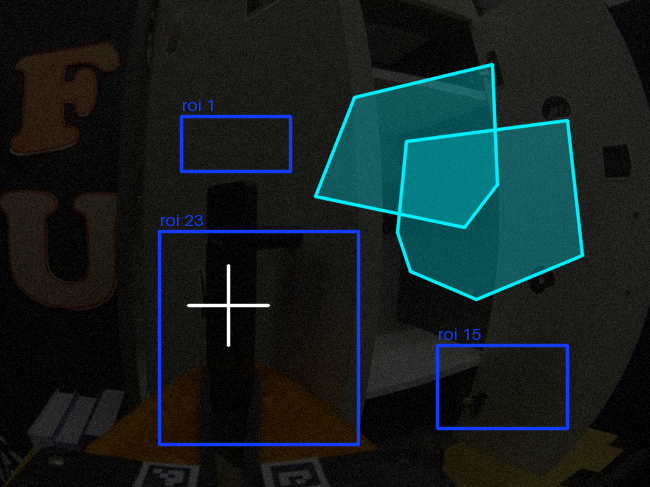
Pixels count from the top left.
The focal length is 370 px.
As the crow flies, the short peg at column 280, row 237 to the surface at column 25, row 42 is 22.2 inches.
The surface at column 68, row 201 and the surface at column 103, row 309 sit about 7.0 inches from each other.
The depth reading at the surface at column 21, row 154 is 13.7 inches.
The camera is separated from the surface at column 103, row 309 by 16.8 inches.
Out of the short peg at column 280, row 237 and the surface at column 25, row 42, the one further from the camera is the surface at column 25, row 42.
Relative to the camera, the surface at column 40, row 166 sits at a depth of 14.3 inches.
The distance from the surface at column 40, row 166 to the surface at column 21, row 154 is 1.5 inches.
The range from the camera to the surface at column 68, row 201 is 15.1 inches.
